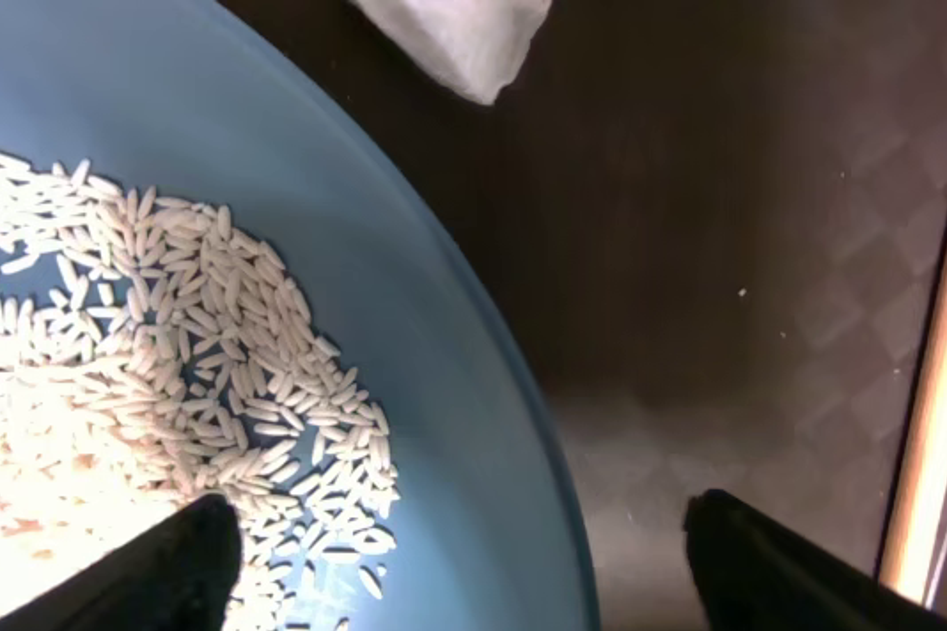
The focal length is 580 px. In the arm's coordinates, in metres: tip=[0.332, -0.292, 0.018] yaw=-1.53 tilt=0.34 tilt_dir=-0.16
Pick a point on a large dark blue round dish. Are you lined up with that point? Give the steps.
Large dark blue round dish: pixel (86, 96)
Where the gripper would land: (447, 483)
Gap right in the picture ~ -0.061 m
Gap up in the picture ~ 0.071 m
Picture right, in the arm's axes = (cos(yaw), sin(yaw)) = (cos(-1.53), sin(-1.53)) = (0.041, -0.999)
Picture up, in the arm's axes = (-sin(yaw), cos(yaw)) = (0.999, 0.041)
Move = gap right * picture right + gap up * picture up = -0.061 * (0.041, -0.999) + 0.071 * (0.999, 0.041) = (0.068, 0.064) m
Goal = tip + move = (0.332, -0.292) + (0.068, 0.064) = (0.400, -0.228) m
Distance to move = sqrt(0.068**2 + 0.064**2) = 0.093 m
Lined up (within 0.02 m)? 0.093 >= 0.02, so no
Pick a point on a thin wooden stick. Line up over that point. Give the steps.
Thin wooden stick: pixel (940, 392)
Where the gripper would land: (447, 483)
Gap right in the picture ~ 0.102 m
Gap up in the picture ~ 0.018 m
Picture right, in the arm's axes = (cos(yaw), sin(yaw)) = (cos(-1.53), sin(-1.53)) = (0.041, -0.999)
Picture up, in the arm's axes = (-sin(yaw), cos(yaw)) = (0.999, 0.041)
Move = gap right * picture right + gap up * picture up = 0.102 * (0.041, -0.999) + 0.018 * (0.999, 0.041) = (0.022, -0.101) m
Goal = tip + move = (0.332, -0.292) + (0.022, -0.101) = (0.354, -0.393) m
Distance to move = sqrt(0.022**2 + (-0.101)**2) = 0.103 m
Already lined up (within 0.02 m)? 0.103 >= 0.02, so no
